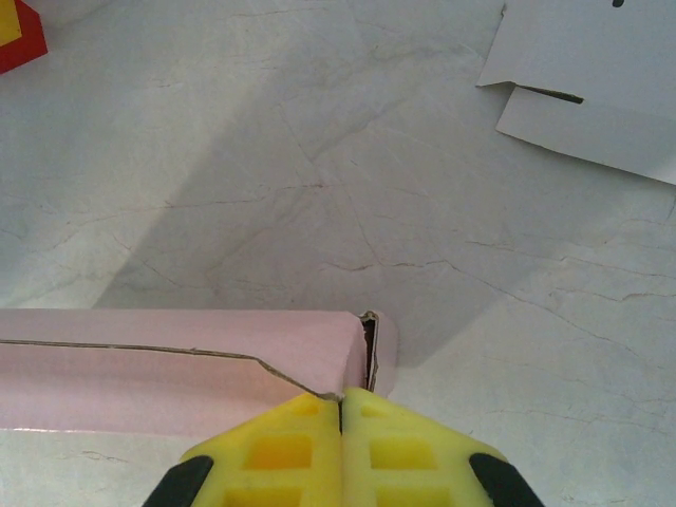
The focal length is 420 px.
What move in the plane normal to the approach direction makes the tool tip face the paper box at (589, 63) head-on?

right 4.8 in and up 2.7 in

How far must the end effector move forward until its tips are level with the paper box at (589, 63)?

6.0 in

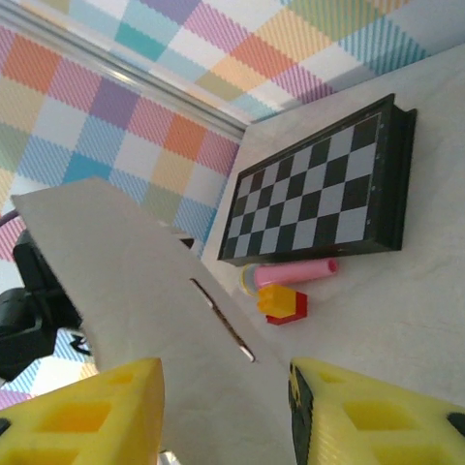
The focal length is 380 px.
How far must the end effector move forward until its tips are level with the checkerboard at (319, 199)?

15.7 in

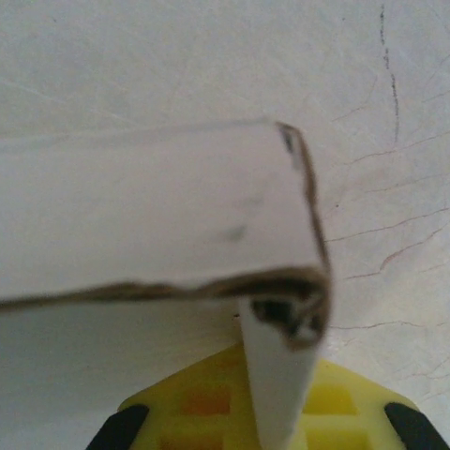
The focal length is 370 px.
How far must the end effector move forward until its tips are level with the paper box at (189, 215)?

1.2 in

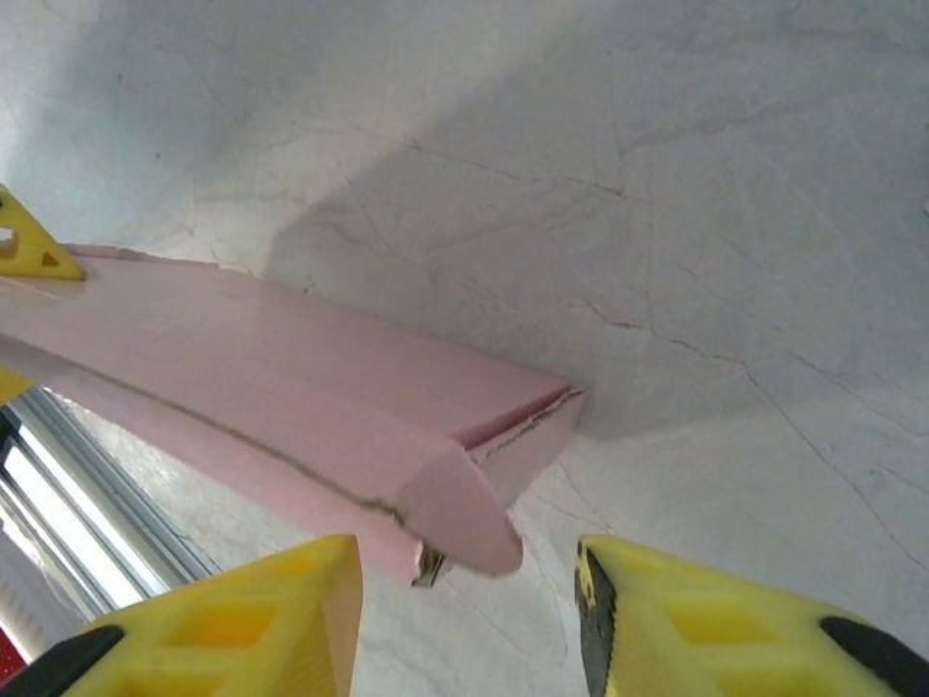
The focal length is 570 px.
How far must the end effector move forward until its tips are level with the pink paper box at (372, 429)?

1.3 in

